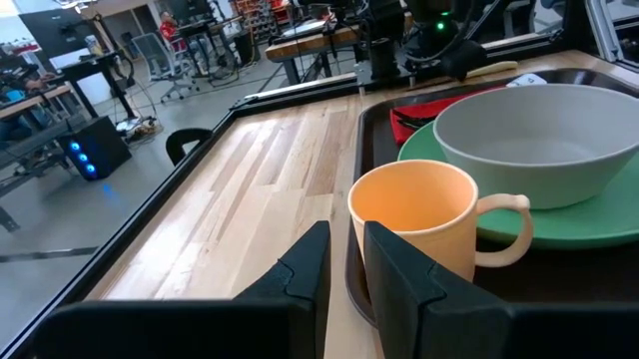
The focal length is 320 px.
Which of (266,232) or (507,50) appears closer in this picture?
(266,232)

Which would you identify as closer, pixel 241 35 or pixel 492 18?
pixel 492 18

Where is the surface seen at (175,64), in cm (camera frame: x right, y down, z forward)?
(-212.4, -171.9, 466.3)

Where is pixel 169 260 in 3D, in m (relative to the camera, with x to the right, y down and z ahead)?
(-0.175, 0.090, 0.370)

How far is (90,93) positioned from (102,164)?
4.658 ft

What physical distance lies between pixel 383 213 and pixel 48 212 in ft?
11.676

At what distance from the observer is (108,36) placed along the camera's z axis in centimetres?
370.2

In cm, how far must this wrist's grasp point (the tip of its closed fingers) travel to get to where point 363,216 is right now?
12.8

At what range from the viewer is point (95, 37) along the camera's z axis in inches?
143.75

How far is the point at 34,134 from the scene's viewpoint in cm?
310.4

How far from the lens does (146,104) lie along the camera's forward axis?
184.92 inches

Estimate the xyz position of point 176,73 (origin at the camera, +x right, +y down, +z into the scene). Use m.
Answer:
(-2.125, -1.600, 4.701)

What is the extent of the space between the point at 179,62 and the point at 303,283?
5422 mm

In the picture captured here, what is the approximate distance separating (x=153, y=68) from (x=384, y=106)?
16.516 feet

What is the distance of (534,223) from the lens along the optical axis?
0.896 ft

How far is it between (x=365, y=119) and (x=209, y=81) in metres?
4.909

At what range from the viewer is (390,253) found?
3.13 inches

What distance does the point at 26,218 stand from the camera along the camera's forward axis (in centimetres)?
282.6

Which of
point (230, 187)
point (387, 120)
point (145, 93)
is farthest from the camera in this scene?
point (145, 93)

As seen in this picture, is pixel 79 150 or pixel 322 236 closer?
pixel 322 236

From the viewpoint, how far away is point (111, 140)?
10.897ft

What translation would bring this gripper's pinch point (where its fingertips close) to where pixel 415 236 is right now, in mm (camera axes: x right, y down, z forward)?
(44, 12, 75)

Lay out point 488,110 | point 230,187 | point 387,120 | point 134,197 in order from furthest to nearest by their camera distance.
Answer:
point 134,197
point 387,120
point 230,187
point 488,110

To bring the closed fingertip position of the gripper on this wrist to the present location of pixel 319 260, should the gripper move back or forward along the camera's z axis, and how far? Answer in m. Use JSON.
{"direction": "back", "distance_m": 0.034}

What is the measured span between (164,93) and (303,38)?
3.879 metres

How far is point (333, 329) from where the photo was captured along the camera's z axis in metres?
0.247

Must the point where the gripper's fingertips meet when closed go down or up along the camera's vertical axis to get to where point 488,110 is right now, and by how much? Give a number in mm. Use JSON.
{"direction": "up", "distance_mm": 102}
